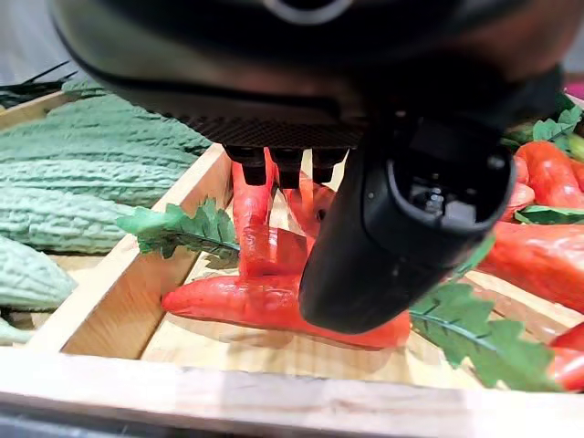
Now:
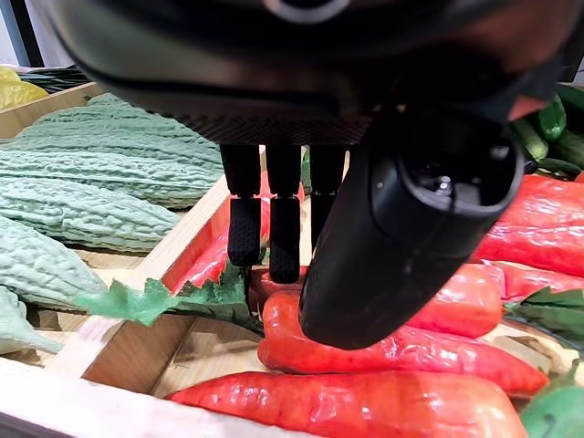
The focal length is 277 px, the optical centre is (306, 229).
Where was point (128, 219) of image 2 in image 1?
[95, 219]
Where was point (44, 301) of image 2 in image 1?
[16, 302]
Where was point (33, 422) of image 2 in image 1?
[15, 395]
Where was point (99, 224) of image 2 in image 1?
[66, 227]
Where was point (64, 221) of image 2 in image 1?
[30, 226]
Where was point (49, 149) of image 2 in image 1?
[10, 161]
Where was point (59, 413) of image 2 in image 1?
[40, 385]
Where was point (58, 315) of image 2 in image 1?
[32, 315]
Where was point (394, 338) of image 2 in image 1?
hidden
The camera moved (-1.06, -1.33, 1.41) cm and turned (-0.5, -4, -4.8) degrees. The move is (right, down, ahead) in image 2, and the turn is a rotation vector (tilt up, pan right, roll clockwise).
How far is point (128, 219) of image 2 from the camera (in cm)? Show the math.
Match in image 1: (95, 219)
Lens distortion: small
With the camera's turn undone = (95, 219) rotated by (0.5, 4, 4.8) degrees = (125, 201)
Shift in y = 201 − 219 = -18 px
Pixels from centre = 201 − 229 = -28 px
Depth = (focal length × move down − pixels from centre × move ahead) / shift = (277 × (-1.33) − (-28) × 1.41) / (-18) = (-368.41 − (-39.48)) / (-18) = -328.93 / (-18) = 18.3 cm
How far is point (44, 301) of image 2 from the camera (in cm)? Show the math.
Match in image 1: (16, 302)
Lens distortion: small
With the camera's turn undone = (16, 302) rotated by (0.5, 4, 4.8) degrees = (50, 273)
Shift in y = 273 − 301 = -28 px
Pixels from centre = 273 − 229 = 44 px
Depth = (focal length × move down − pixels from centre × move ahead) / shift = (277 × (-1.33) − 44 × 1.41) / (-28) = (-368.41 − 62.04) / (-28) = -430.45 / (-28) = 15.4 cm
